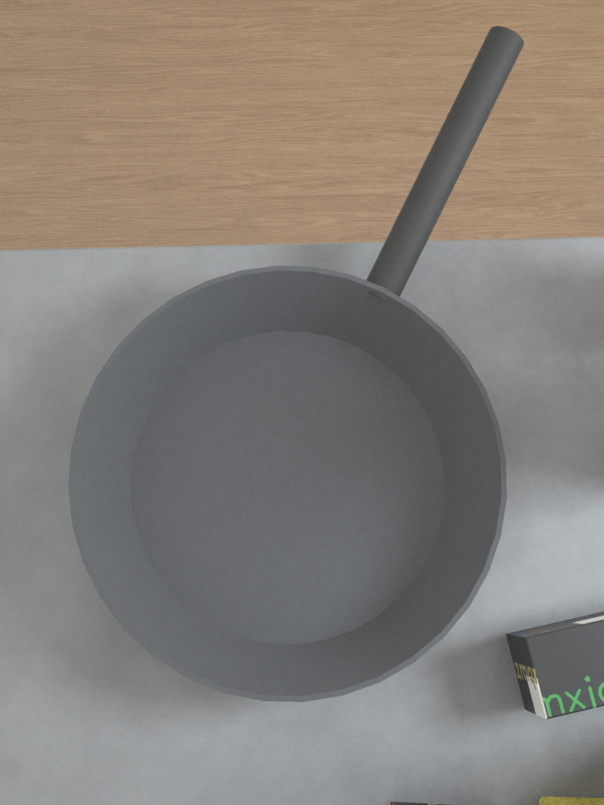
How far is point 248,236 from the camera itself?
157.3 cm

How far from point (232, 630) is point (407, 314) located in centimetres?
20.7

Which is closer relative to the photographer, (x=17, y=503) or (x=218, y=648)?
(x=218, y=648)

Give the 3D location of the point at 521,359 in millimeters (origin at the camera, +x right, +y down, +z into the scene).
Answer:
(136, -26, 556)

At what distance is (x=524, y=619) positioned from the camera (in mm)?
523

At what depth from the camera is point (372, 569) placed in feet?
1.716

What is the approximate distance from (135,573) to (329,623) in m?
0.114

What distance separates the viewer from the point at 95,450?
1.654 ft

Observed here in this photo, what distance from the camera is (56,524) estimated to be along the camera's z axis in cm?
52.7

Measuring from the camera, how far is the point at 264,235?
5.165 feet

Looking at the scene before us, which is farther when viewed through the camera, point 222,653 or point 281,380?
point 281,380

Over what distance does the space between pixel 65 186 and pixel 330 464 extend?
120.8 centimetres

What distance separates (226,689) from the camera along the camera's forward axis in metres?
0.468

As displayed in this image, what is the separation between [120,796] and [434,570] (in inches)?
8.47

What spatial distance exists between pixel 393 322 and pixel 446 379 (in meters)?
0.045

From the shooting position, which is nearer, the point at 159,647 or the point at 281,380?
the point at 159,647

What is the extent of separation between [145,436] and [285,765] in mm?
204

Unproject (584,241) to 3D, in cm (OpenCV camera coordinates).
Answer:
(18.0, -10.2, 57.3)

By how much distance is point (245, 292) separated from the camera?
20.64 inches

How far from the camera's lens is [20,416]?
0.540 metres

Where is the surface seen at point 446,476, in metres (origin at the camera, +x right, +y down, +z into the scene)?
(0.086, 0.044, 0.534)
